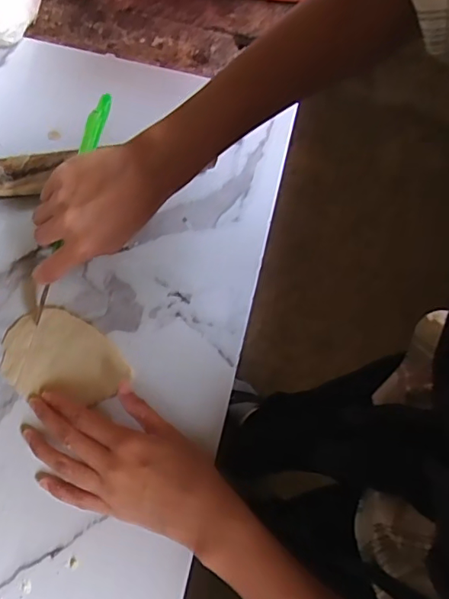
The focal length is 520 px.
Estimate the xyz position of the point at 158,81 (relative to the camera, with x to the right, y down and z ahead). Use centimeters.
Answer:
(-7.1, -22.4, 52.4)

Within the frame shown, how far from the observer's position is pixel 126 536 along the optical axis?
0.393 meters

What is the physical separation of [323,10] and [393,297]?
46.03 inches

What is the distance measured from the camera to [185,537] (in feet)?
1.176

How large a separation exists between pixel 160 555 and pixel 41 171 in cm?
32.5

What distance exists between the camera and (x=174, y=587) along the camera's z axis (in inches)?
15.51

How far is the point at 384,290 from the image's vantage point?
4.782 ft

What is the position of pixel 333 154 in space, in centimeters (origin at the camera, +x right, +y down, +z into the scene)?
(27.2, -39.5, 148.6)

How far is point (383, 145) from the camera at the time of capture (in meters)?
1.493

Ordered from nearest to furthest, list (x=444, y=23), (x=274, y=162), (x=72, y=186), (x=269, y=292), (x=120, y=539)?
(x=444, y=23), (x=72, y=186), (x=120, y=539), (x=274, y=162), (x=269, y=292)

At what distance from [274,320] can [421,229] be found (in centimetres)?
46.4

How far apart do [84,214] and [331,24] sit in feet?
0.664

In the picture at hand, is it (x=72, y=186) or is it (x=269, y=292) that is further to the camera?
(x=269, y=292)

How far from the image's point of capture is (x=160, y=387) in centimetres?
42.5

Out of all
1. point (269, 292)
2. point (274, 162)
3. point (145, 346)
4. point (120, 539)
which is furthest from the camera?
point (269, 292)

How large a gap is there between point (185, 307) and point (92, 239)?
0.392 feet

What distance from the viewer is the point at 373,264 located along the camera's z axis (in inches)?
58.22

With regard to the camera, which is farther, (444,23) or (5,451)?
(5,451)

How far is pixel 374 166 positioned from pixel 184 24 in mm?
1046

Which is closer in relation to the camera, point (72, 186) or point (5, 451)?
point (72, 186)

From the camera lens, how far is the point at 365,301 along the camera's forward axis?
1443mm

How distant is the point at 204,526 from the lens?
35.3 centimetres

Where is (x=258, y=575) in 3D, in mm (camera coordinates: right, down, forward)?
(17, 174, 346)
